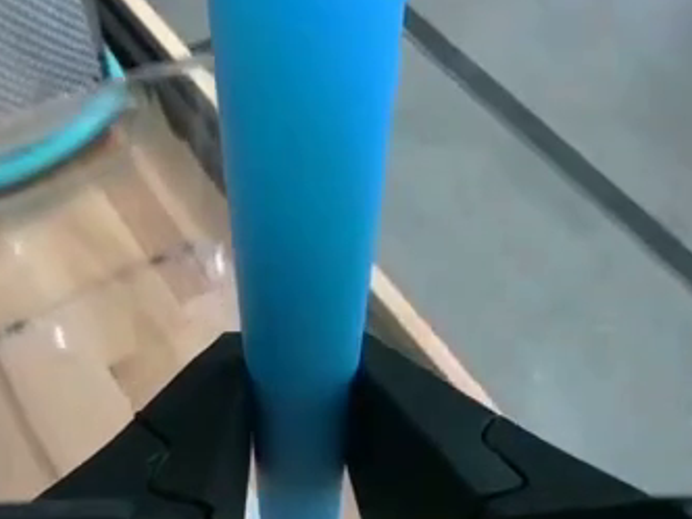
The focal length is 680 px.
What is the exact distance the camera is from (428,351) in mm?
317

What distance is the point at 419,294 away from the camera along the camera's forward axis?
4.198ft

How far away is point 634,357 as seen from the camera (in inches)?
51.23

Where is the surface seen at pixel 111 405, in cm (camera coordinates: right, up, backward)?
(-10.2, -6.3, -28.2)

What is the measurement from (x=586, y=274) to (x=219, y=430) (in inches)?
54.95

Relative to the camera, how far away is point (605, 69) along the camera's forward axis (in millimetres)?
1745

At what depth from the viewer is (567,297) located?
1344 mm

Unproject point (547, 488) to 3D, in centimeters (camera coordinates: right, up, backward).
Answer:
(1.8, -2.1, -6.4)

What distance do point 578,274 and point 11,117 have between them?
1.247 meters

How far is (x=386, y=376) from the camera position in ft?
0.294

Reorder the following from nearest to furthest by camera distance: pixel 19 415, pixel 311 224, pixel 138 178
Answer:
pixel 311 224 → pixel 19 415 → pixel 138 178

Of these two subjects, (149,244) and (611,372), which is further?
(611,372)

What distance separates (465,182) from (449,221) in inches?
4.65

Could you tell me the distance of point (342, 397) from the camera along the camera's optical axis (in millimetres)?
92

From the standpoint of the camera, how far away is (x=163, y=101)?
0.369m

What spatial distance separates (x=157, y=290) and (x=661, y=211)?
1.412m

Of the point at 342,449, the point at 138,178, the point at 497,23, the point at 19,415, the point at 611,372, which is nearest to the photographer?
the point at 342,449

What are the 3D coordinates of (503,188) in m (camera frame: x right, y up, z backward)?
(0.319, 0.147, -1.463)

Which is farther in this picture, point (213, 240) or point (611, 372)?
point (611, 372)

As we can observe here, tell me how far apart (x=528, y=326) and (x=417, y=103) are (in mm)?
569

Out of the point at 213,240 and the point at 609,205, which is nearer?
the point at 213,240

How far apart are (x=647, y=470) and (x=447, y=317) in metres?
0.399

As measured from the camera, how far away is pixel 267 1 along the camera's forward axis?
5.9 centimetres
